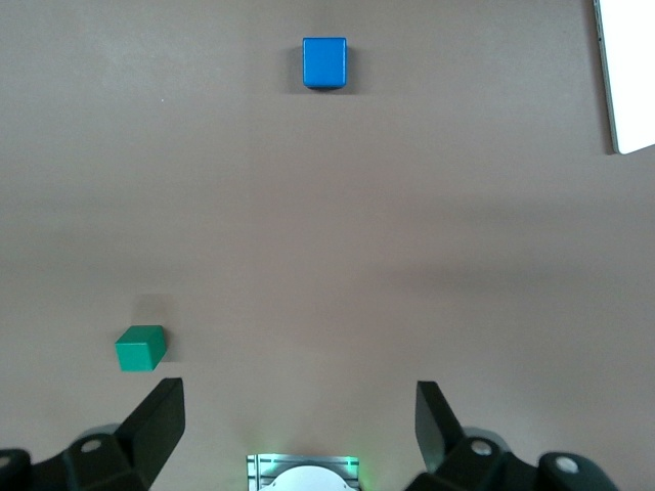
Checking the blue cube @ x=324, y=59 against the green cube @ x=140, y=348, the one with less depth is the blue cube.
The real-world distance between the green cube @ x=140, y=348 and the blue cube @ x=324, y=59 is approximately 46.1 centimetres.
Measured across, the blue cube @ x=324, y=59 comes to 4.8 centimetres.
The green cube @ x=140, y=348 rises 4.8 centimetres from the table.
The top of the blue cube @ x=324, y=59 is 5.0 centimetres above the table.
